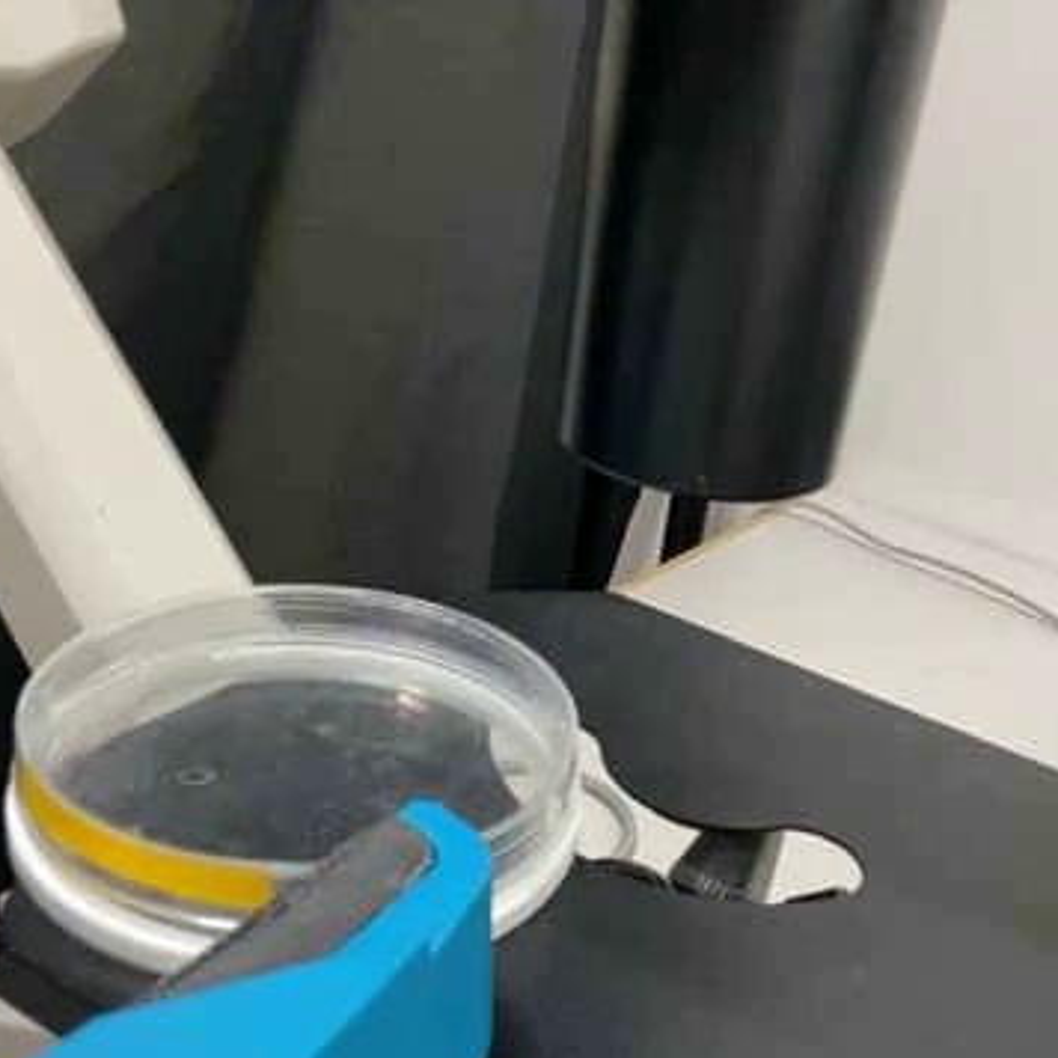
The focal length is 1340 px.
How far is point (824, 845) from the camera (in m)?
0.278
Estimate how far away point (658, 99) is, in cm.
18.3
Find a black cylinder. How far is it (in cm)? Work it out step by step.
Pixel: (762, 135)
Endpoints: (604, 216), (877, 258)
Span in pixels = √((877 − 604)² + (258 − 216)²) = 276 px
Real span ≈ 4.0 cm
Distance from the camera = focal length × real span ÷ span in pixels = 1340 × 4.0 ÷ 276 = 19.4 cm
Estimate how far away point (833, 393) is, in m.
0.205
